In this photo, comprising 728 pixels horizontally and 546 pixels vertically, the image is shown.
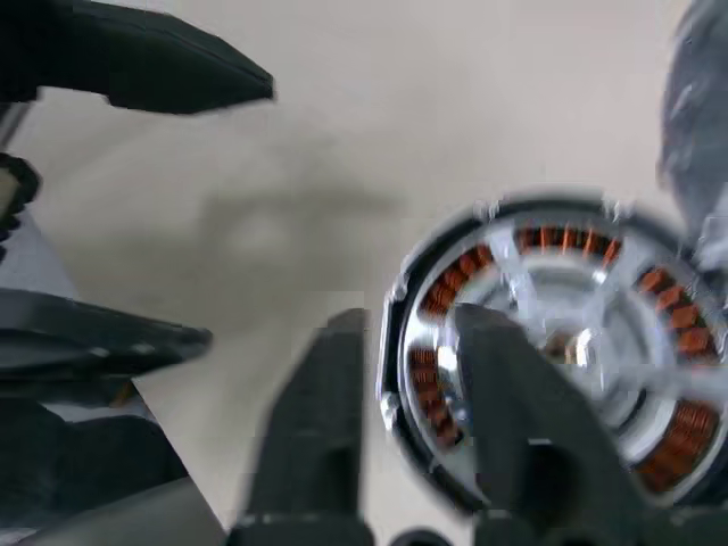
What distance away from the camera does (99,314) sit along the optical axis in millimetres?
100

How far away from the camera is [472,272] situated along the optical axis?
0.394 feet

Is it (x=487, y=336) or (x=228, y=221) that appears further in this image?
(x=228, y=221)

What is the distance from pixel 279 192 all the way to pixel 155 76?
0.257 ft

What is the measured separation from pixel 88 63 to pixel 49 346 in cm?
8.4

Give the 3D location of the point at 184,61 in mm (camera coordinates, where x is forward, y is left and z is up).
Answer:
(125, 49, 59)

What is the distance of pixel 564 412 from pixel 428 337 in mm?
50

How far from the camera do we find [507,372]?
0.238 ft

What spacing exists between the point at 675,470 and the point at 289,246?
0.477 feet

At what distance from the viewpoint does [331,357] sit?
0.252 feet

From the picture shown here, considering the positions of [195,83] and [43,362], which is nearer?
[43,362]

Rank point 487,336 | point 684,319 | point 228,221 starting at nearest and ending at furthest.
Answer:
point 487,336, point 684,319, point 228,221

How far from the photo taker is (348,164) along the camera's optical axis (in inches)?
7.76

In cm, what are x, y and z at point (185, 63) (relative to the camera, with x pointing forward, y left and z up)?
(12.5, 4.9, 5.9)

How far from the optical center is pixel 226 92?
0.423ft

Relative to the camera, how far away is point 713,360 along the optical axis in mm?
107

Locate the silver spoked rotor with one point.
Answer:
[568, 342]

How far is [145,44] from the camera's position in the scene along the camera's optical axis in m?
0.123
